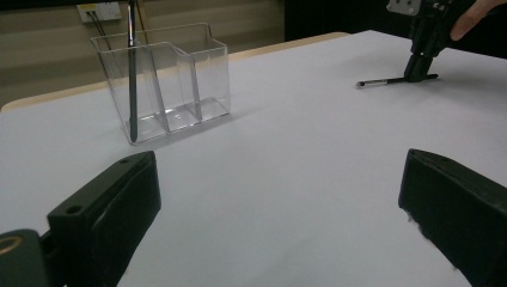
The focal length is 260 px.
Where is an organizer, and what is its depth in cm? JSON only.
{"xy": [168, 73], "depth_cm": 26.3}
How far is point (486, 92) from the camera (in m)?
0.385
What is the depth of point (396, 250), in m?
0.183
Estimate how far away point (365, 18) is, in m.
1.253
